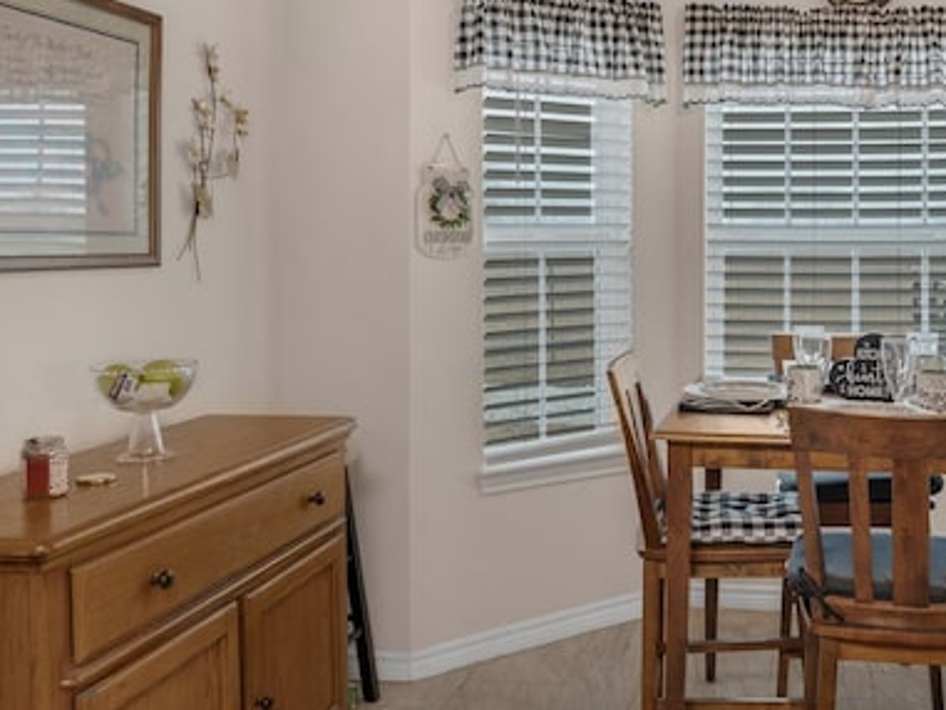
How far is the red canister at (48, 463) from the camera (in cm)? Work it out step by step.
Endpoints: (47, 435), (47, 499)
Physical span ≈ 11.5 cm
Apparent span = 499 - 435 = 64 px
Focal length ≈ 1270 px
Distance from the camera = focal length · physical span / apparent span = 1270 · 11.5 / 64 = 228.2 cm
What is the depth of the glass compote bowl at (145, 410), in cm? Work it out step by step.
Endpoints: (147, 360), (147, 462)
Physical span ≈ 20.9 cm
Apparent span = 462 - 360 = 102 px
Distance from the camera = focal length · physical span / apparent span = 1270 · 20.9 / 102 = 260.2 cm
